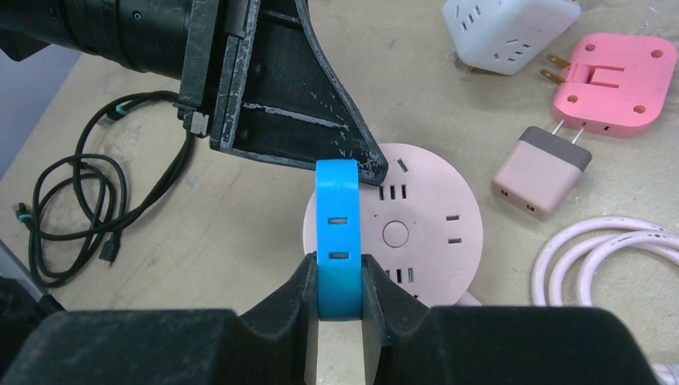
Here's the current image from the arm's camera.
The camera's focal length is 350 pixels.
The pink flat adapter located at (612, 84) is at a depth of 8.6 inches.
The small square pink plug located at (540, 170) is at a depth of 8.2 inches.
The blue plug located at (336, 233) is at a depth of 4.9 inches.
